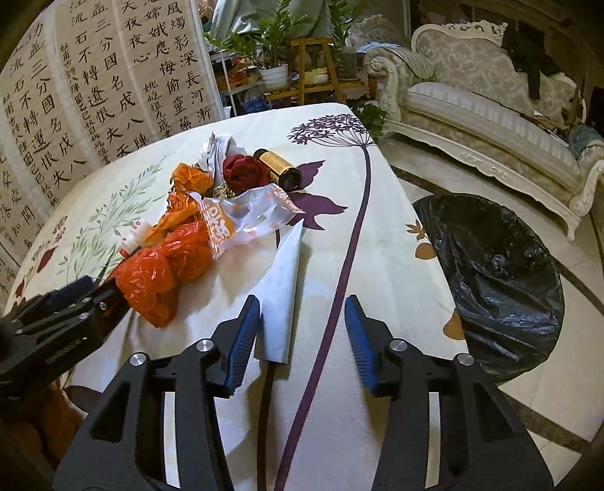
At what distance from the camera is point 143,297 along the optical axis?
0.365 feet

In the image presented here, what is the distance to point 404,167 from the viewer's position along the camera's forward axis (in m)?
1.271

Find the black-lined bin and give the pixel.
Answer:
(502,287)

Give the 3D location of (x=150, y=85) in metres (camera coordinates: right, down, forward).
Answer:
(-0.622, -0.644, 0.628)

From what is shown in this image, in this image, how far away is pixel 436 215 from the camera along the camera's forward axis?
0.990 feet

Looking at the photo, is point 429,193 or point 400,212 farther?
point 429,193

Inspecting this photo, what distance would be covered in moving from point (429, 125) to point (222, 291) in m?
1.546

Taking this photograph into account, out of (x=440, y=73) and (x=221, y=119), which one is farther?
(x=440, y=73)

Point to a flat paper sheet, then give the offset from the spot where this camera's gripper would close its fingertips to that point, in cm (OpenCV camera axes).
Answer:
[283, 291], offset (-1.2, -1.0, 0.0)

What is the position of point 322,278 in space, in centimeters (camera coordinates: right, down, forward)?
(1.2, 2.1, 14.3)

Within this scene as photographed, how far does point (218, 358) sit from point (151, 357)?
3.64 inches

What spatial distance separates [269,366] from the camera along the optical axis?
0.366ft

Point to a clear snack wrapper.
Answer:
[249, 215]

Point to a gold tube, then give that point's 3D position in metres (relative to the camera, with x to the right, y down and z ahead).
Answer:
(278,168), at (-0.022, -0.066, 0.197)

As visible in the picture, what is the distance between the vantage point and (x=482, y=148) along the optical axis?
996 millimetres

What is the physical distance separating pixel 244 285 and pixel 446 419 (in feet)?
0.441

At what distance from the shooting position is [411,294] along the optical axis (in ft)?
0.412

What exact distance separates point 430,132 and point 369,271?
59.00 inches

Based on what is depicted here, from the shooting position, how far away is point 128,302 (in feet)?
0.369

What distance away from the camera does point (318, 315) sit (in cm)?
12.8

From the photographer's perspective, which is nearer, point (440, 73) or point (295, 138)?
point (295, 138)
